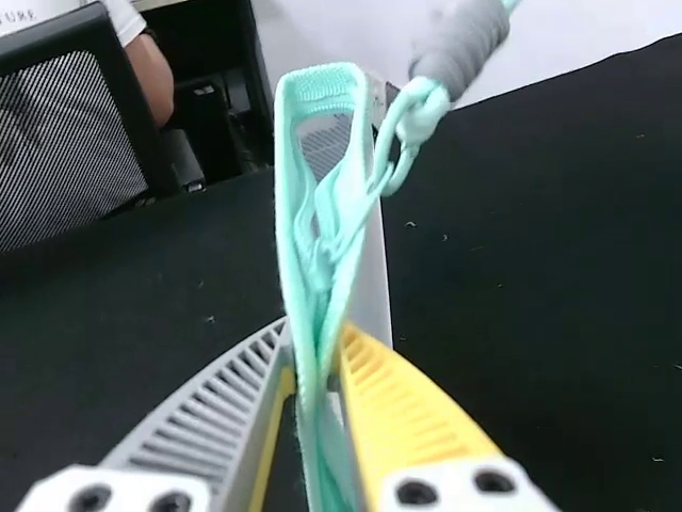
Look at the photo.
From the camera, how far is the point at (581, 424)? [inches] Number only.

10.8

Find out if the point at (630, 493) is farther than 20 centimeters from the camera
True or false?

True

